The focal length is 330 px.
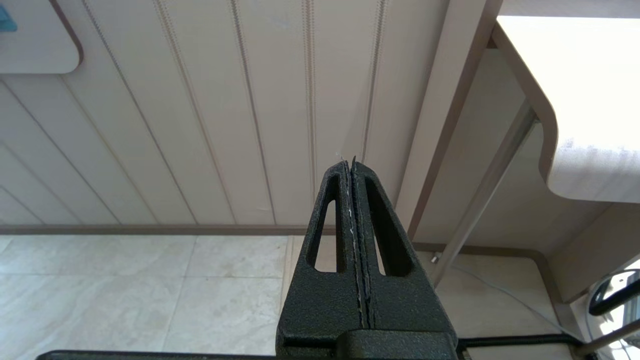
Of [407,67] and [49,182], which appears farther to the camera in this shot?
[49,182]

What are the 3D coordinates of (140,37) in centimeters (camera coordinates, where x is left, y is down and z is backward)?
(30.9, -24.7, -56.1)

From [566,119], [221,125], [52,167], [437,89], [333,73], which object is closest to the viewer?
[566,119]

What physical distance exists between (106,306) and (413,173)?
84.9cm

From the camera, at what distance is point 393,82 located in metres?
0.616

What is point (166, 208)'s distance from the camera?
0.905 meters

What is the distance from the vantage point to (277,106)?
2.179 ft

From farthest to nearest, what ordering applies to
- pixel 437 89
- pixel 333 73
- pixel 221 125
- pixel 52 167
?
pixel 52 167, pixel 221 125, pixel 333 73, pixel 437 89

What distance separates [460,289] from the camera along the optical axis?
898mm

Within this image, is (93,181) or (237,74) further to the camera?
(93,181)

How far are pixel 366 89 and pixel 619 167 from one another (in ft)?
1.429

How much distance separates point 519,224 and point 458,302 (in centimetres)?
26.0

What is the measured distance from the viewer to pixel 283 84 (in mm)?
627

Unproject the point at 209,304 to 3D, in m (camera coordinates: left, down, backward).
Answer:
(0.290, 0.317, -0.853)

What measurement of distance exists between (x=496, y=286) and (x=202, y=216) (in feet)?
2.749

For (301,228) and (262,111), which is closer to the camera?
(262,111)

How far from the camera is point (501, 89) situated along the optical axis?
1.923ft

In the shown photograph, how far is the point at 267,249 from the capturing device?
0.956 meters

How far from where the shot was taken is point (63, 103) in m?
0.662

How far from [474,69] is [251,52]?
369mm

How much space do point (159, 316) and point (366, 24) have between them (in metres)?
0.827

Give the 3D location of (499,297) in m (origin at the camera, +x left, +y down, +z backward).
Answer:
(-0.479, 0.309, -0.880)

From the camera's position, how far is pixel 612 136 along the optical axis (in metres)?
0.245
